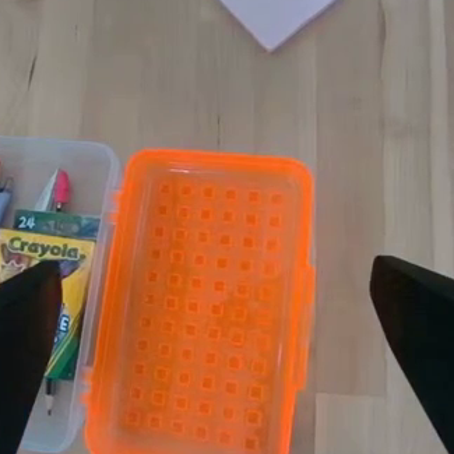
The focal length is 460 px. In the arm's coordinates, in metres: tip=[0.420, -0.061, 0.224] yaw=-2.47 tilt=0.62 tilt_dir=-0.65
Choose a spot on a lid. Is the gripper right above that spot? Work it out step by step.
Lid: pixel (208, 302)
Spot straight below the gripper: (248, 310)
Gap right in the picture ≈ -0.028 m
Gap up in the picture ≈ 0.006 m
Picture right, in the arm's axes = (cos(yaw), sin(yaw)) = (cos(-2.47), sin(-2.47)) = (-0.783, -0.622)
Picture up, in the arm's axes = (-sin(yaw), cos(yaw)) = (0.622, -0.783)
Move = gap right * picture right + gap up * picture up = -0.028 * (-0.783, -0.622) + 0.006 * (0.622, -0.783) = (0.026, 0.013) m
Target = tip + move = (0.420, -0.061) + (0.026, 0.013) = (0.446, -0.048) m
Distance to move = sqrt(0.026^2 + 0.013^2) = 0.029 m
Lined up (within 0.02 m)? 0.029 >= 0.02, so no
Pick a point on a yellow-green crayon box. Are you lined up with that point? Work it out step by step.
Yellow-green crayon box: pixel (73, 267)
Spot straight below the gripper: (248, 310)
Gap right in the picture ≈ -0.120 m
Gap up in the picture ≈ 0.029 m
Picture right, in the arm's axes = (cos(yaw), sin(yaw)) = (cos(-2.47), sin(-2.47)) = (-0.783, -0.622)
Picture up, in the arm's axes = (-sin(yaw), cos(yaw)) = (0.622, -0.783)
Move = gap right * picture right + gap up * picture up = -0.120 * (-0.783, -0.622) + 0.029 * (0.622, -0.783) = (0.112, 0.052) m
Target = tip + move = (0.420, -0.061) + (0.112, 0.052) = (0.532, -0.009) m
Distance to move = sqrt(0.112^2 + 0.052^2) = 0.123 m
Lined up (within 0.02 m)? 0.123 >= 0.02, so no
